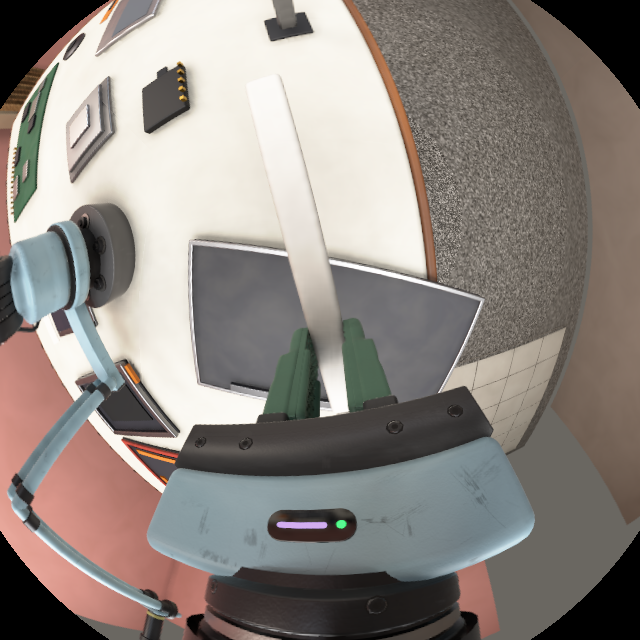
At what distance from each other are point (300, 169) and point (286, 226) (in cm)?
3.2

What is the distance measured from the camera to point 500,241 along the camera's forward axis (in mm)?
891

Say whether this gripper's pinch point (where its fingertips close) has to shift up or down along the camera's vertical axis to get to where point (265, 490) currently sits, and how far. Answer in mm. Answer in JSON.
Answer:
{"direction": "down", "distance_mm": 27}

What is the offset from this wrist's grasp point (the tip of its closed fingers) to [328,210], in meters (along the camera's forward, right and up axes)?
(0.078, 0.003, 0.133)

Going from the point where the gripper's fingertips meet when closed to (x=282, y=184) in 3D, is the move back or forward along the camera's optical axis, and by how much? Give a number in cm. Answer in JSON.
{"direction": "back", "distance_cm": 4.7}

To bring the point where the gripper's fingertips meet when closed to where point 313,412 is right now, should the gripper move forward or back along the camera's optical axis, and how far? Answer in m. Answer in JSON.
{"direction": "back", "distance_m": 0.044}

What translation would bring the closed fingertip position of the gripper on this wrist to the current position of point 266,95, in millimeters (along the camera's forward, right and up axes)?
(-71, -36, 137)

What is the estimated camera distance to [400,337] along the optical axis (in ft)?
0.92

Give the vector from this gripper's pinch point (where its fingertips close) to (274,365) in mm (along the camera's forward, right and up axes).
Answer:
(149, -68, -47)

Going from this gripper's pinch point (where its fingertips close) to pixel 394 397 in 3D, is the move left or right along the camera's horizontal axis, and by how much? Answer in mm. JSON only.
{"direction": "right", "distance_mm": 19}

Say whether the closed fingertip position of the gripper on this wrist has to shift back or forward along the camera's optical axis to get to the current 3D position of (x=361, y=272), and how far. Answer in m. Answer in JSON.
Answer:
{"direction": "forward", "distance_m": 0.095}

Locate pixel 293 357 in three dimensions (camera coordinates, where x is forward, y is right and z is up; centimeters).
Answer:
(11.6, -1.4, -1.9)

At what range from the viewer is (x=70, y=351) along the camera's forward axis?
33.6 cm

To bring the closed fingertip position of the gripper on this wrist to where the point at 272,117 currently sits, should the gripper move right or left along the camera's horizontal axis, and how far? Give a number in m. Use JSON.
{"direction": "left", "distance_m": 0.032}

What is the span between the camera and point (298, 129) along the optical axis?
0.625 feet

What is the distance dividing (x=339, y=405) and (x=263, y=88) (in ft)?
0.71

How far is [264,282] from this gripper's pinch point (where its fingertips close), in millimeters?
136

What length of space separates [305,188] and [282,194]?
0.041 ft

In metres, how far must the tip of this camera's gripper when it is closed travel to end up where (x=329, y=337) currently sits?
0.01

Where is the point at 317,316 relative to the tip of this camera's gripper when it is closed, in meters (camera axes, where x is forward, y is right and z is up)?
(-0.016, -0.008, 0.016)
